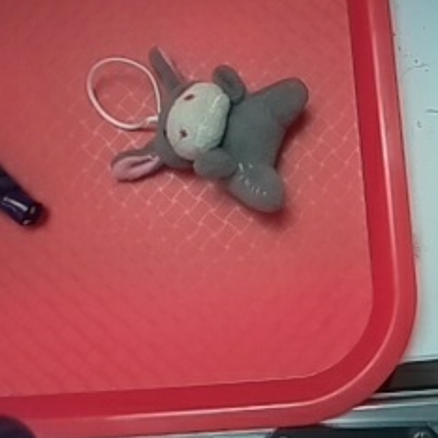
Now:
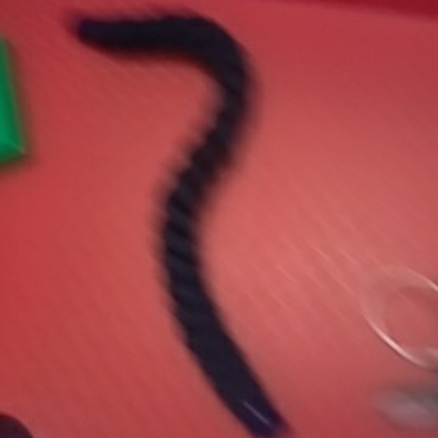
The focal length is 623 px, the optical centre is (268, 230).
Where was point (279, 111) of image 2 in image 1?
out of view
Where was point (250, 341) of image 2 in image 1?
[1, 151]
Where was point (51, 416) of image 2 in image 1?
out of view
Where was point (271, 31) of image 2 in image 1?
out of view
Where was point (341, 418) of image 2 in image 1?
[87, 192]
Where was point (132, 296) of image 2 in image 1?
out of view
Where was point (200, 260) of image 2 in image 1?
out of view
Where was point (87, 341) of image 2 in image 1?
out of view
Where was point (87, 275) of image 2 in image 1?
out of view
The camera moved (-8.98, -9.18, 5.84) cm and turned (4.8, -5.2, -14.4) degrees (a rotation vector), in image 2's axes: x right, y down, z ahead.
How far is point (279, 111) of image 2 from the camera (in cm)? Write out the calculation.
Same point in image 1: out of view, so can't triangulate
Depth ~ 29.5 cm
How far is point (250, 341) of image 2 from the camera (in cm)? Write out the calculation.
Same point in image 1: (1, 151)
Lens distortion: small
With the camera's turn undone = (1, 151) rotated by (-4.8, 5.2, 14.4) degrees = (88, 151)
Shift in y = 151 - 341 = -190 px
Pixels from centre = 151 - 230 = -79 px
Depth = (focal length * move down - pixels from centre * move ahead) / shift = (623 * (-9.18) - (-79) * 5.84) / (-190) = (-5719.14 - (-461.36)) / (-190) = -5257.78 / (-190) = 27.7 cm
